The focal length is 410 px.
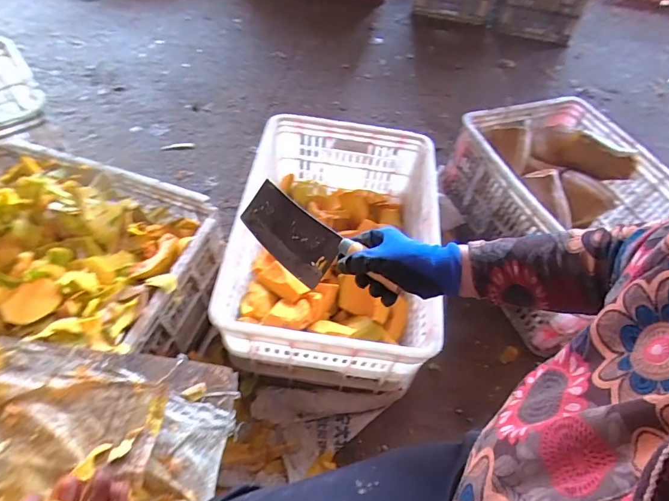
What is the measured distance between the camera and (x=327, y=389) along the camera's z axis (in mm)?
789

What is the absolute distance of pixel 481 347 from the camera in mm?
923

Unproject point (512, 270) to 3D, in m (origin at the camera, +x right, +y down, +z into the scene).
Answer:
(0.190, 0.021, 0.431)

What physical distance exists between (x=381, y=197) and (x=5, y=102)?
1.022 meters

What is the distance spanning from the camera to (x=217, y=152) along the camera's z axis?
4.082 ft

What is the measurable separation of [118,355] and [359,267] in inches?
13.71

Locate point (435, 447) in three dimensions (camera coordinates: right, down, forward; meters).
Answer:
(0.114, 0.222, 0.456)

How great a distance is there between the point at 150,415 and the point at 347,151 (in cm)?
67.8

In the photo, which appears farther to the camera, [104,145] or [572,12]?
[572,12]

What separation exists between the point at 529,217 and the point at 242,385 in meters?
0.650

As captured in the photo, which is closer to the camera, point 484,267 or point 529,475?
point 529,475

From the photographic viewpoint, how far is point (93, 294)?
63.6 cm

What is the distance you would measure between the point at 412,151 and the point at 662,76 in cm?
131.6

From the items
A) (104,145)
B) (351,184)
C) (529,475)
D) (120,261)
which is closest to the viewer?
(529,475)

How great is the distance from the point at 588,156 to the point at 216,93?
114.1 cm

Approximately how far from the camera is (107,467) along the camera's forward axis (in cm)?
45.5

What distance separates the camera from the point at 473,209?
0.970 meters

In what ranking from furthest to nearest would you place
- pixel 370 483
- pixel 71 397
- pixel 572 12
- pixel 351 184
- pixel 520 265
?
pixel 572 12 > pixel 351 184 > pixel 71 397 > pixel 520 265 > pixel 370 483

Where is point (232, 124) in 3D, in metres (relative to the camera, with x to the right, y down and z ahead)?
(-0.340, -0.420, 1.347)

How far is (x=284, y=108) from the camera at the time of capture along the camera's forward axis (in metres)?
1.427

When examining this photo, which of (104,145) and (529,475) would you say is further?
(104,145)

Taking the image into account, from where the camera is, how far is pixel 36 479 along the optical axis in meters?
0.452

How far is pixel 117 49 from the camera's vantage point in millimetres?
1515
